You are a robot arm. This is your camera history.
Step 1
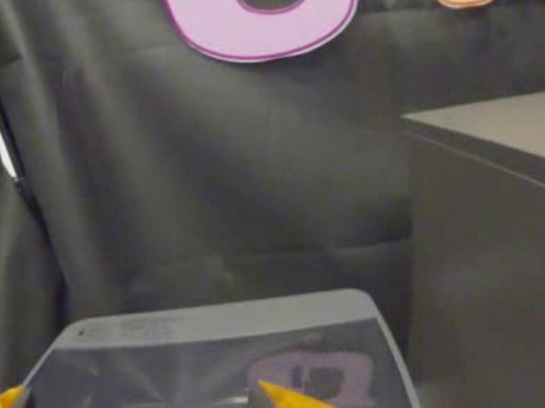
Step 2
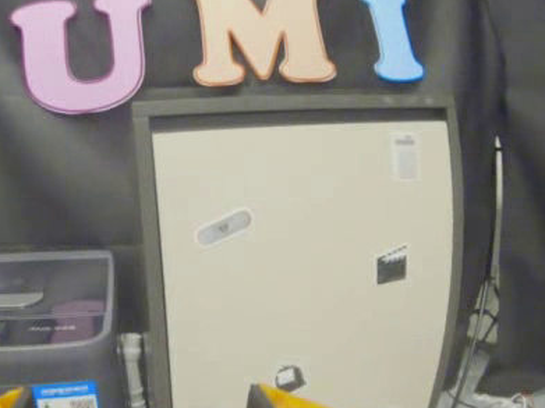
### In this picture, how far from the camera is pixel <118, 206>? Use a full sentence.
The depth of pixel <118, 206> is 64.8 cm.

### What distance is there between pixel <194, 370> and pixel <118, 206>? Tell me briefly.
Straight-line distance, pixel <194, 370> to pixel <118, 206>: 39.2 cm.

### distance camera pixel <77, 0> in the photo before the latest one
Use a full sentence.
Seen from the camera, pixel <77, 0> in the photo before the latest one lies at a depth of 28.2 cm.

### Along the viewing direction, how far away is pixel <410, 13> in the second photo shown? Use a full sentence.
The camera depth at pixel <410, 13> in the second photo shown is 80.8 cm.

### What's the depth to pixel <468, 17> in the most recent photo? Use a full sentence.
The camera depth at pixel <468, 17> in the most recent photo is 81.3 cm.

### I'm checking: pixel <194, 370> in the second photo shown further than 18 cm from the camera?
yes

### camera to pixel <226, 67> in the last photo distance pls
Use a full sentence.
From where the picture was taken, pixel <226, 67> in the last photo is about 69.6 cm away.

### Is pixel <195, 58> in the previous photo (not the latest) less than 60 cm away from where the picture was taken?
yes

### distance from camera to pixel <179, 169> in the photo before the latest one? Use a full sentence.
Along the camera's viewing axis, pixel <179, 169> in the photo before the latest one is 32.0 cm out.

